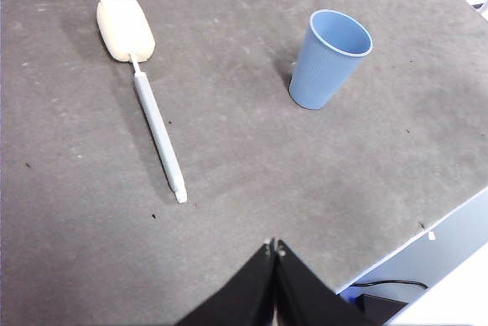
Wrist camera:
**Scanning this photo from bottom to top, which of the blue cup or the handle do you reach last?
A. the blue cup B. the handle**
A

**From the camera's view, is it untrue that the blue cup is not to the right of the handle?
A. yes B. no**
A

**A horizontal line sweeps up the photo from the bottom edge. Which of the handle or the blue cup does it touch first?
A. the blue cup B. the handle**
B

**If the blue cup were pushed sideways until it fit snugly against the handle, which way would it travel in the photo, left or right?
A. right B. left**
B

